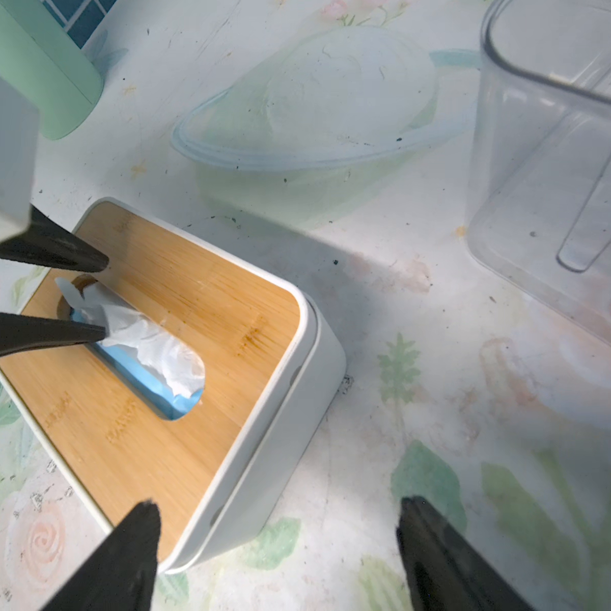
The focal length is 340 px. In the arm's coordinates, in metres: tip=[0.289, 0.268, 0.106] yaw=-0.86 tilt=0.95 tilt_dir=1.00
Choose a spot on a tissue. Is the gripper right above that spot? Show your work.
Tissue: pixel (78, 296)
Going straight down, the gripper lands at: (342, 500)
Error right in the picture ≈ -0.116 m
Error up in the picture ≈ 0.092 m
Picture right, in the arm's axes = (cos(yaw), sin(yaw)) = (cos(-0.86), sin(-0.86)) = (0.652, -0.758)
Picture up, in the arm's axes = (-sin(yaw), cos(yaw)) = (0.758, 0.652)
Move = error right × picture right + error up × picture up = -0.116 × (0.652, -0.758) + 0.092 × (0.758, 0.652) = (-0.006, 0.148) m
Goal = tip + move = (0.289, 0.268) + (-0.006, 0.148) = (0.283, 0.416) m
Distance to move = √((-0.006)² + 0.148²) = 0.148 m
Lined up (within 0.02 m)? 0.148 ≥ 0.02, so no
